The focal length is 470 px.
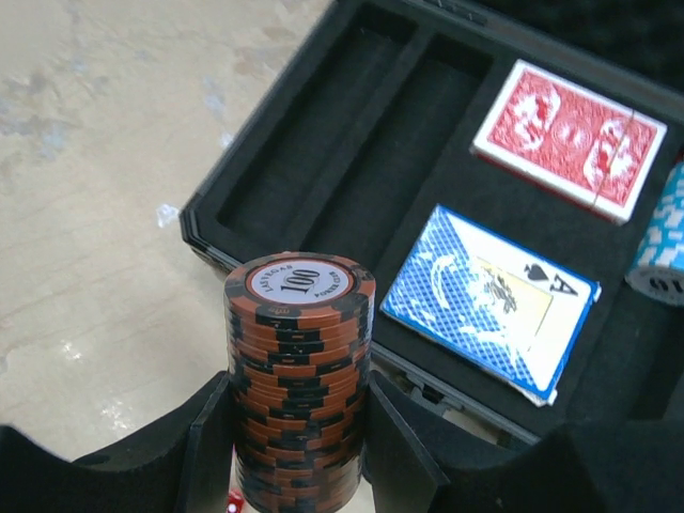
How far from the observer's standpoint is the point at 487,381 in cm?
23.5

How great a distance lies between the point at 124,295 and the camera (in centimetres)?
29.7

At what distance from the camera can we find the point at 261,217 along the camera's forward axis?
0.280 m

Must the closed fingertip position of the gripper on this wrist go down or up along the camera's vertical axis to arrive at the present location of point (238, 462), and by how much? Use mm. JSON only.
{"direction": "down", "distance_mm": 19}

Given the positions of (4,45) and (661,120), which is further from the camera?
(4,45)

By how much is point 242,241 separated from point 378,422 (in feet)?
0.559

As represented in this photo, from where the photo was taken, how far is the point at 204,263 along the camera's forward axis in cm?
30.4

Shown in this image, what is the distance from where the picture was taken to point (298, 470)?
118 mm

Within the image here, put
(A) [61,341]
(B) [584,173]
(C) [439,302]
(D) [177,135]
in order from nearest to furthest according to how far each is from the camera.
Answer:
(C) [439,302], (B) [584,173], (A) [61,341], (D) [177,135]

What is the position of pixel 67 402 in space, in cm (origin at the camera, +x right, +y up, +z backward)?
(-17.3, -9.2, -27.8)

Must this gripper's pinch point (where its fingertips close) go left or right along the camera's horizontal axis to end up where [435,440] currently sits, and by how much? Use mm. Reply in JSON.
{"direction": "right", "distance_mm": 30}

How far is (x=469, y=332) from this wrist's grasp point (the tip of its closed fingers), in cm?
11.7

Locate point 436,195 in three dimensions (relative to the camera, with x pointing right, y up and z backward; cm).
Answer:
(5.2, 3.4, -26.2)

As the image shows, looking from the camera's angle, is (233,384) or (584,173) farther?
(584,173)

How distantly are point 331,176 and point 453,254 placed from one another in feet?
0.263

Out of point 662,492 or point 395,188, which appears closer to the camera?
point 662,492

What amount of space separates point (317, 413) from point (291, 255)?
0.151 feet

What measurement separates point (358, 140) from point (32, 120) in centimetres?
25.1

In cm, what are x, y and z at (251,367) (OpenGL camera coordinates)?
(-2.2, -2.7, -11.3)

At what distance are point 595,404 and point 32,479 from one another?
0.280 metres

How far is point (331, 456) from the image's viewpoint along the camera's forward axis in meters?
0.121

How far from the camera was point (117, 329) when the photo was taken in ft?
0.954

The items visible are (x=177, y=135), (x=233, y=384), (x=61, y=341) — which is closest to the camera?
(x=233, y=384)

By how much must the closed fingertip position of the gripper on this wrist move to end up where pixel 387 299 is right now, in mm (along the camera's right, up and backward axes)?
(36, 16, -93)

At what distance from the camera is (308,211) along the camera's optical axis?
259mm

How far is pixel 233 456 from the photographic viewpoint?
107 mm
